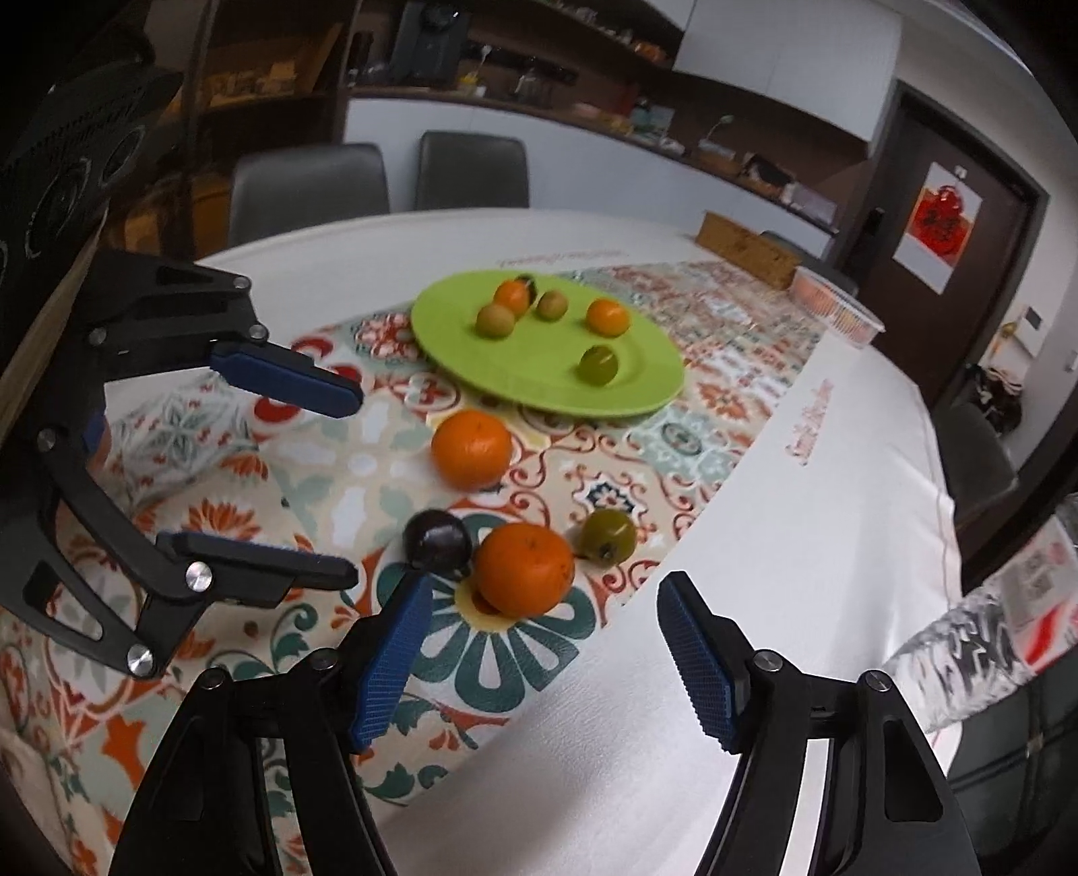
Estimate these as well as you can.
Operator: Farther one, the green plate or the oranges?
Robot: The green plate
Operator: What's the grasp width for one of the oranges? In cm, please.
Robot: 4.0 cm
